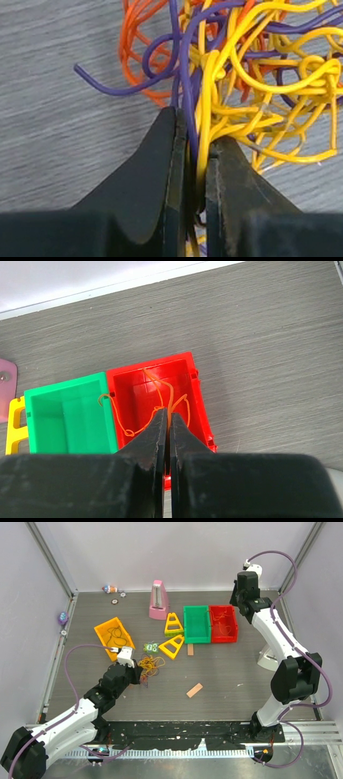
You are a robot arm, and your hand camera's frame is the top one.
### Which is further into the scene, the point at 321,31 or the point at 205,180?
the point at 321,31

### Of the point at 266,40 and the point at 60,165, which sits deeper in the scene?
the point at 60,165

### What is the distance between the point at 205,180 and the point at 266,40, measured point to point? Roughly is fine.
approx. 2 inches

### Find the depth of the point at 167,227. Roughly is fine.
approx. 3 inches

